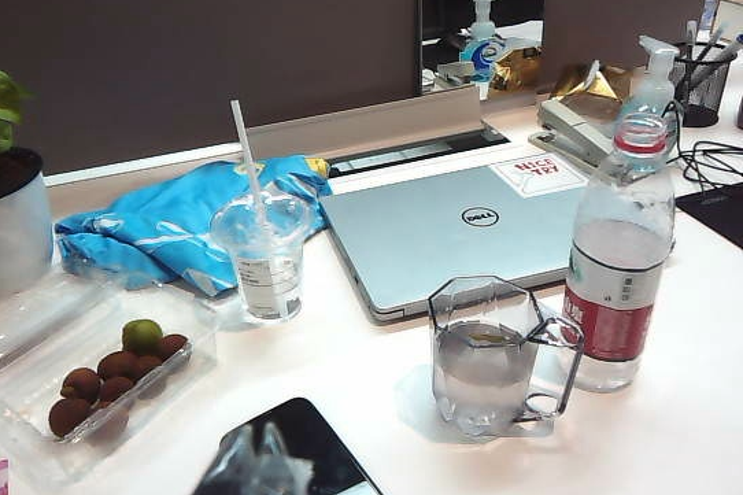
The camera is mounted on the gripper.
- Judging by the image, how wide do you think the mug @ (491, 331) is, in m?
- It measures about 0.102 m.
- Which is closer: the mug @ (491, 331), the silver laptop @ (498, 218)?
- It looks like the mug is nearer.
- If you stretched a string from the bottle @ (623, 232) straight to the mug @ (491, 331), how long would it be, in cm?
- About 12.4 cm, straight-line.
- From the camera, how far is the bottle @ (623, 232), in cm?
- Looks like 43.4 cm.
